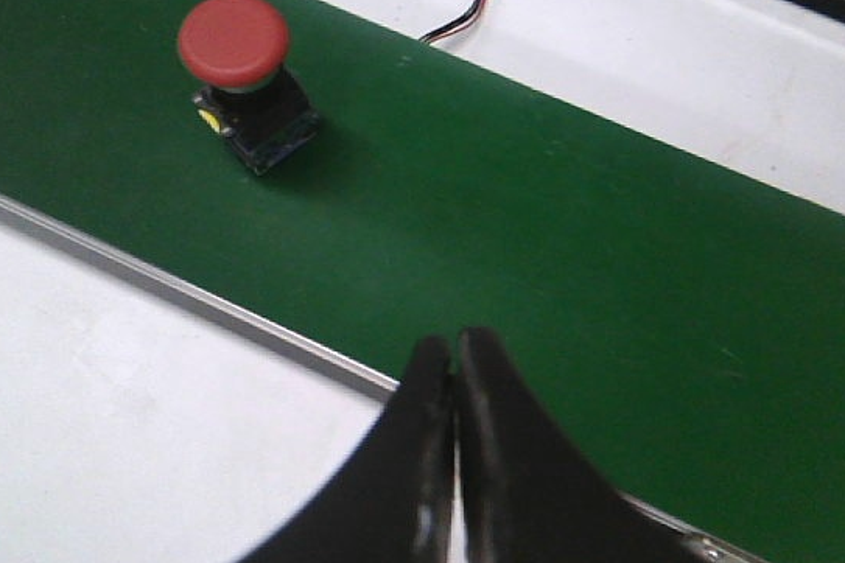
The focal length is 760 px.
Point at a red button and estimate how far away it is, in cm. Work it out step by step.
Location: (232, 38)
Endpoints: (197, 77), (269, 4)
Size in the image = √((269 - 197)² + (77 - 4)²) = 103 px
Real size ≈ 3.6 cm
Depth = focal length × real size / size in the image = 760 × 3.6 / 103 = 26.6 cm
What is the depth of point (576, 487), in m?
0.073
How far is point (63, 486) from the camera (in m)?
0.336
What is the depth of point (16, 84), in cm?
33.9
